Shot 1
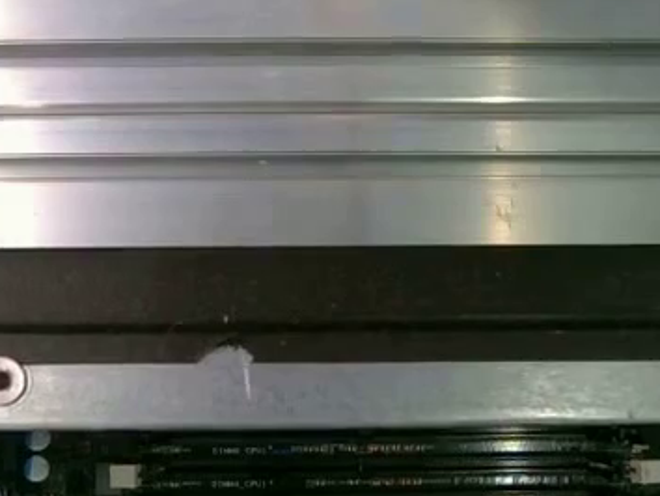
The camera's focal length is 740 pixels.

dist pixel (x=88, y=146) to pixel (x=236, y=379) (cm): 19
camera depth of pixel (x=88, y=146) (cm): 25
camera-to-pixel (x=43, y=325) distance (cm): 7
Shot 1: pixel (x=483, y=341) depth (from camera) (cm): 8
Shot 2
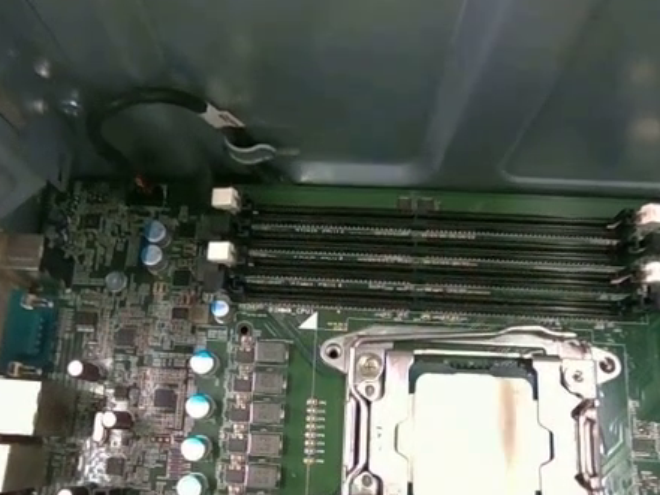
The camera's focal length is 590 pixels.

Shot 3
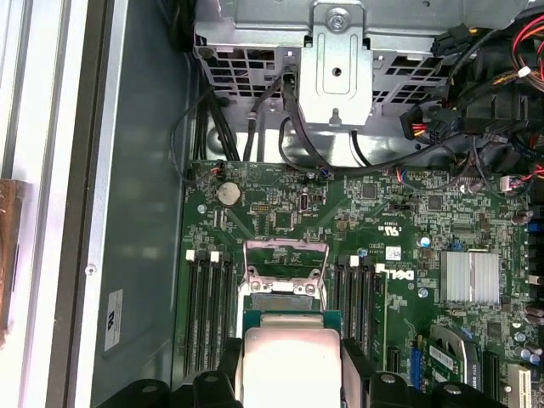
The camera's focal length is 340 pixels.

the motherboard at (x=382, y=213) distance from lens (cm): 29
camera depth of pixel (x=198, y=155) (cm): 32
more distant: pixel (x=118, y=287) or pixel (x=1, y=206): pixel (x=1, y=206)
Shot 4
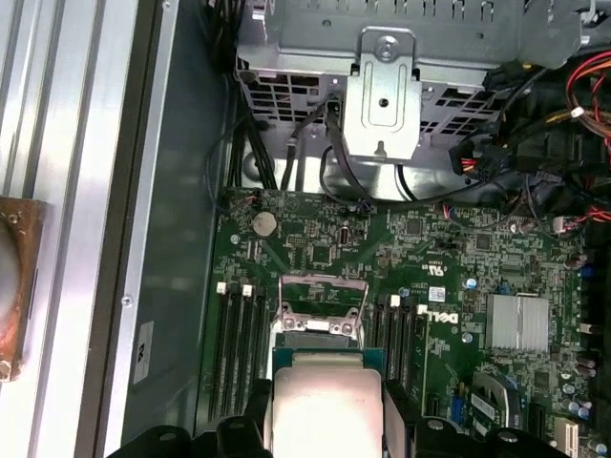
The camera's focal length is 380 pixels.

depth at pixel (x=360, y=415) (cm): 15
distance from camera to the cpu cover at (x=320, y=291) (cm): 31
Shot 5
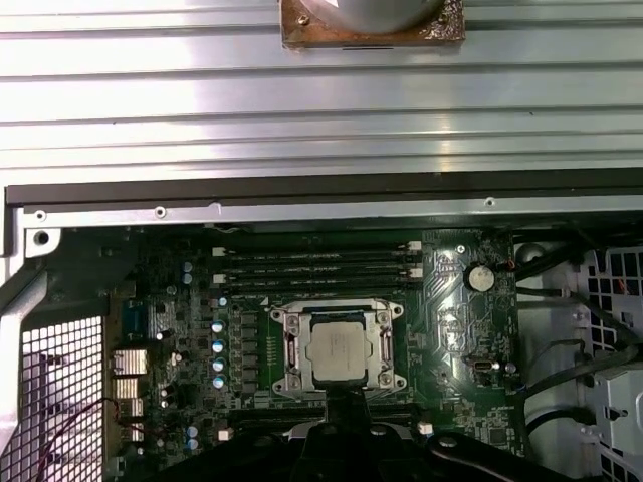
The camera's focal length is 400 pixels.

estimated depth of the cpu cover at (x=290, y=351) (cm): 30
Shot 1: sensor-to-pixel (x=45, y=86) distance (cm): 25
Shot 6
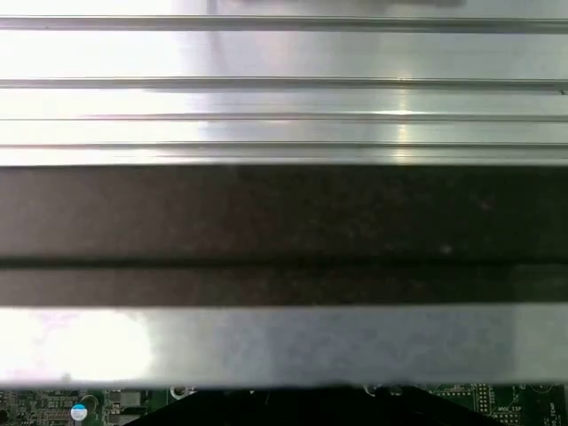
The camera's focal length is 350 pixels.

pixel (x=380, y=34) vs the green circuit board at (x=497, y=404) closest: green circuit board at (x=497, y=404)
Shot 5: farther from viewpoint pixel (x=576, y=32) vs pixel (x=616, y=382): pixel (x=576, y=32)
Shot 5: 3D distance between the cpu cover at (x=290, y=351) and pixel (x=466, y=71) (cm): 28
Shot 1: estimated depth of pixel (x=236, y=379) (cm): 7
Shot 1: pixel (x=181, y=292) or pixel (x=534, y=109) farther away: pixel (x=534, y=109)
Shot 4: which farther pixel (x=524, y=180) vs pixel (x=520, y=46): pixel (x=524, y=180)
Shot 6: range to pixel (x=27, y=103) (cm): 20
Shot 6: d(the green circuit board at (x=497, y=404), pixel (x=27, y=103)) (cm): 30
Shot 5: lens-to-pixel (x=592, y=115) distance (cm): 34
